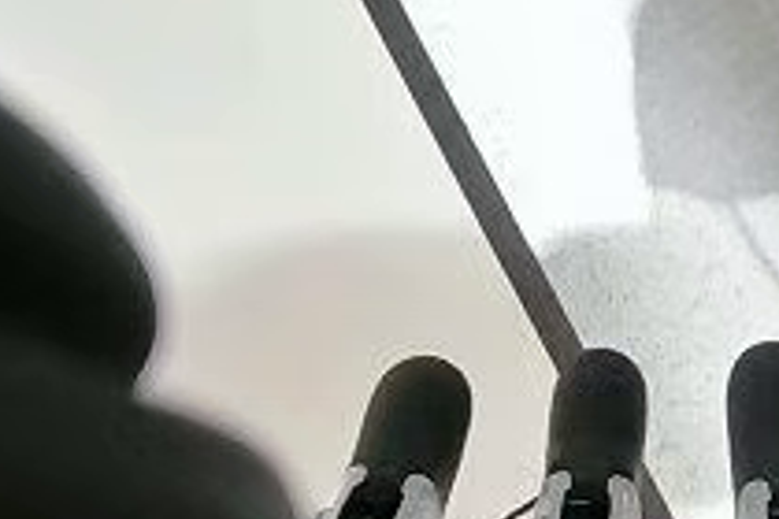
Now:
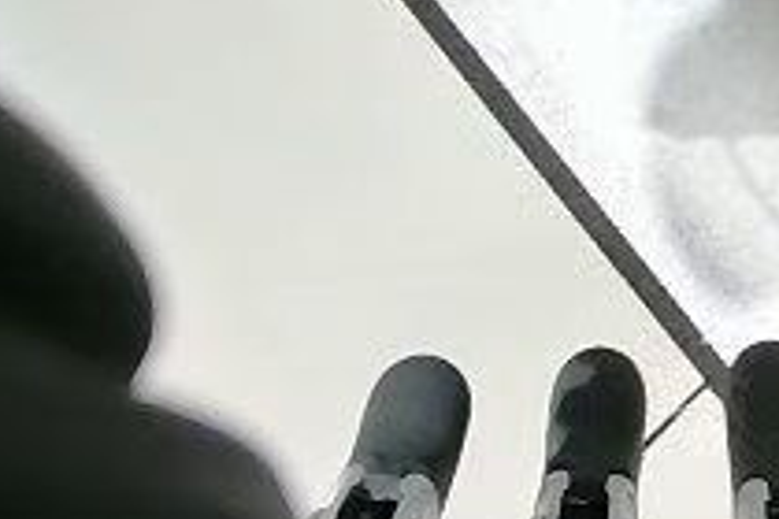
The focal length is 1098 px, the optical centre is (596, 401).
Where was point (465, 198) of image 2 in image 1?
[389, 224]
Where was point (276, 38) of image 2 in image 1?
[223, 26]
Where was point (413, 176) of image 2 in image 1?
[338, 191]
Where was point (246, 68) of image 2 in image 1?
[182, 49]
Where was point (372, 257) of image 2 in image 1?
[272, 266]
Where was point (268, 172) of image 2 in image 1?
[179, 159]
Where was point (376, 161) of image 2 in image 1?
[301, 169]
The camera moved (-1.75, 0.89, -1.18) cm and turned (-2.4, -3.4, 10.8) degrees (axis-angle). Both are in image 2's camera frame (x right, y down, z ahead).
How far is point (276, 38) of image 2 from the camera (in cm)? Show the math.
Same point in image 1: (223, 26)
Lens distortion: small
Corrected for the turn = (223, 26) rotated by (2.4, 3.4, -10.8) degrees = (222, 53)
Shift in x = 222 − 276 = -54 px
Pixels from centre = 222 − 596 = -374 px
Depth = (focal length × move right − pixels from centre × move ahead) / shift = (1098 × (-1.75) − (-374) × (-1.18)) / (-54) = (-1921.5 − 441.32) / (-54) = -2362.82 / (-54) = 43.8 cm
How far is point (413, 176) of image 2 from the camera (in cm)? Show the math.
Same point in image 1: (338, 191)
Lens distortion: small
Corrected for the turn = (338, 191) rotated by (2.4, 3.4, -10.8) degrees = (365, 192)
Shift in x = 365 − 413 = -48 px
Pixels from centre = 365 − 596 = -231 px
Depth = (focal length × move right − pixels from centre × move ahead) / shift = (1098 × (-1.75) − (-231) × (-1.18)) / (-48) = (-1921.5 − 272.58) / (-48) = -2194.08 / (-48) = 45.7 cm
